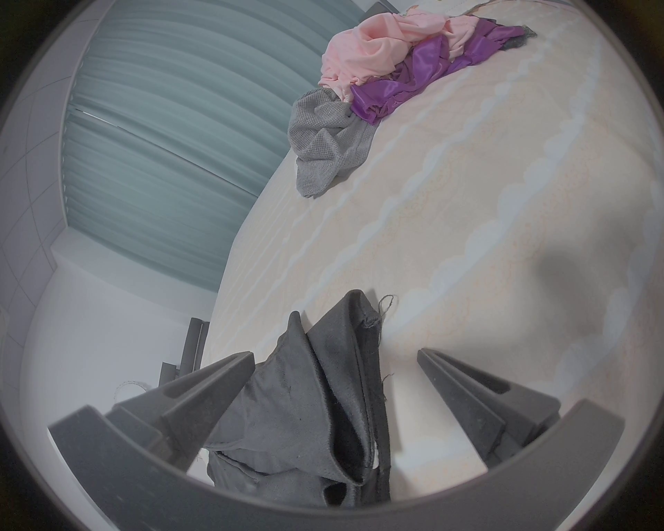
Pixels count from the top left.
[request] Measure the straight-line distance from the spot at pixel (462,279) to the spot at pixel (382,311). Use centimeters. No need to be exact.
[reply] 5
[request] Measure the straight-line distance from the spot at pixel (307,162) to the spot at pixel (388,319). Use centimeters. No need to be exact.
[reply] 26
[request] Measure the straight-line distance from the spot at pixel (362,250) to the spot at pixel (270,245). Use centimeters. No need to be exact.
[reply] 28
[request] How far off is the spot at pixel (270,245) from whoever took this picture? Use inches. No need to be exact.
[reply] 15
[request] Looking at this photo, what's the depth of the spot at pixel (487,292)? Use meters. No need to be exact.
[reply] 0.07
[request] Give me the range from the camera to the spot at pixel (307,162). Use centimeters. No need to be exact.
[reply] 26
